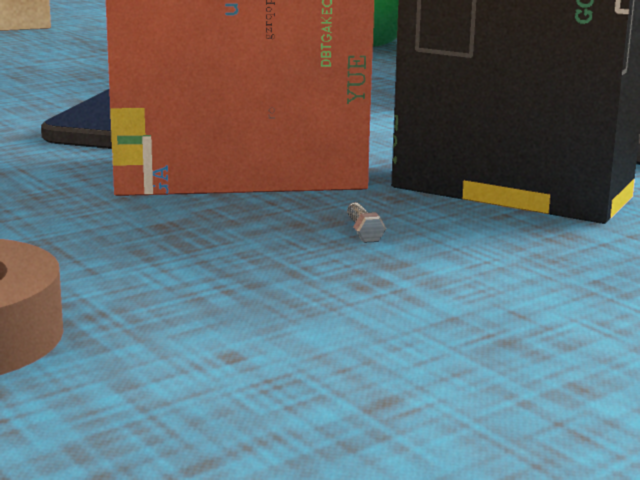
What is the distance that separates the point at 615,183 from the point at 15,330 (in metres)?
0.231

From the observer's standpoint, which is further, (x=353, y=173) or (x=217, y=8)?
(x=353, y=173)

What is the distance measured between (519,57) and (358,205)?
8.0 centimetres

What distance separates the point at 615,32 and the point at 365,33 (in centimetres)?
9.3

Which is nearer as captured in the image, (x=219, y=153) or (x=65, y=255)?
(x=65, y=255)

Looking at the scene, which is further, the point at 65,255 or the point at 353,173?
the point at 353,173

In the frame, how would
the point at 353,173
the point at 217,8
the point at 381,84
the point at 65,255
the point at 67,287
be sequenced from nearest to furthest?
1. the point at 67,287
2. the point at 65,255
3. the point at 217,8
4. the point at 353,173
5. the point at 381,84

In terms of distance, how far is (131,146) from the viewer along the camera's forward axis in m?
0.450

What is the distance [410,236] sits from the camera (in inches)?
16.49

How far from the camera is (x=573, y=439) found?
0.284 meters

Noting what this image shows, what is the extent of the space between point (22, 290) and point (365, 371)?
9.4 centimetres

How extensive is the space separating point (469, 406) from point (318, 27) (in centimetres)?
19.4

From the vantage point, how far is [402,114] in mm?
461

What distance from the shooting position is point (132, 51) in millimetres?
438

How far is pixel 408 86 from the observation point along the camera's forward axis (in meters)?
0.456

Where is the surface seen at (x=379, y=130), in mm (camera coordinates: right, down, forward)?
(28, -52, 558)

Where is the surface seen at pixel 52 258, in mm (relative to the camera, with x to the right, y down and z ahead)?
(-77, 5, 339)

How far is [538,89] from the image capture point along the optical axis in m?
0.431

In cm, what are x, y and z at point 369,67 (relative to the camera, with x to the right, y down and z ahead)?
(1.9, -6.6, 45.2)

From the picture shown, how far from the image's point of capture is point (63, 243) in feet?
1.333

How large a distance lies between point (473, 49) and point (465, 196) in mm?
57

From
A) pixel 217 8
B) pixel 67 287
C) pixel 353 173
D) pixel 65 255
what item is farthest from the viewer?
pixel 353 173

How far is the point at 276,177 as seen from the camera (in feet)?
1.517
